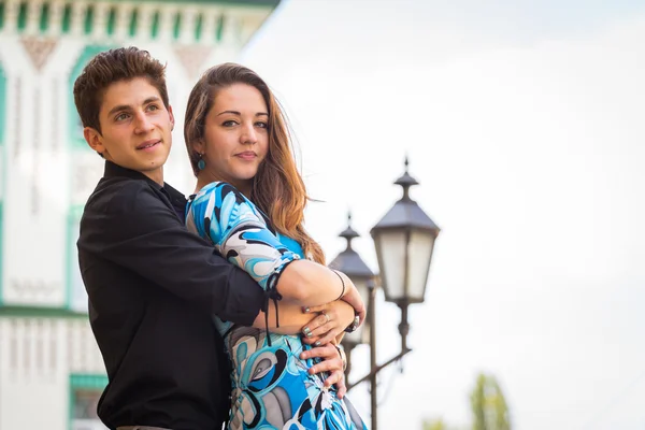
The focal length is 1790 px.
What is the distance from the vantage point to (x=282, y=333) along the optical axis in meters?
4.47

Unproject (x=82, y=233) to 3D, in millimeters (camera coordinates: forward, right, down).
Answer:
(4659, -627, 49)

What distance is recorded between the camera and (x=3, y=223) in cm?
2608

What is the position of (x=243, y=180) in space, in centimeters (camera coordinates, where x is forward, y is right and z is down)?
(504, -22, -10)

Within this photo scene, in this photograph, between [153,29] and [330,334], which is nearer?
[330,334]

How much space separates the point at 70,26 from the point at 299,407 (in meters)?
22.9

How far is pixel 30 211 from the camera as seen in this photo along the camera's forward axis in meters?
26.4

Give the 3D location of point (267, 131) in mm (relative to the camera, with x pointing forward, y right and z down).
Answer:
(5046, -156, -235)

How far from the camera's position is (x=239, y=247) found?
441 cm

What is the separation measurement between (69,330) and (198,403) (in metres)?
21.8

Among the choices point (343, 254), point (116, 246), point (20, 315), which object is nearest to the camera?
point (116, 246)

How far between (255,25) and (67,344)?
5870 millimetres

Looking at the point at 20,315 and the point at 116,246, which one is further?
the point at 20,315

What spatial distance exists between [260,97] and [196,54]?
22346 millimetres

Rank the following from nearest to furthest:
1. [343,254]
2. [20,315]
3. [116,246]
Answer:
[116,246]
[343,254]
[20,315]

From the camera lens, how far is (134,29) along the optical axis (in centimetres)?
2727

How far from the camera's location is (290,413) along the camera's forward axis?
4.38 meters

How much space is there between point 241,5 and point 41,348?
20.0ft

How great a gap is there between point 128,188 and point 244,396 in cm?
60

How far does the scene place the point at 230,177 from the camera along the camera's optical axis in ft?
16.4

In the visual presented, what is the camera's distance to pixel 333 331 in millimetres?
4618

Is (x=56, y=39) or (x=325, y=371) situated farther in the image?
(x=56, y=39)

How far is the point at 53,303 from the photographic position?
84.4ft
